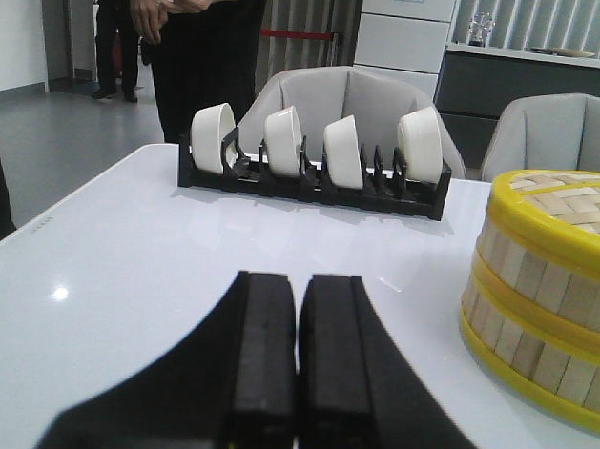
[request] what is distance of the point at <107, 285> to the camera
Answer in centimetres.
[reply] 45.8
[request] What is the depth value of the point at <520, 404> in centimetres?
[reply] 37.5
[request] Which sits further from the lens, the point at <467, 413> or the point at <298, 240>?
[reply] point at <298, 240>
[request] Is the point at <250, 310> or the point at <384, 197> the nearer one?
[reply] point at <250, 310>
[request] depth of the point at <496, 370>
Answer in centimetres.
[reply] 39.6
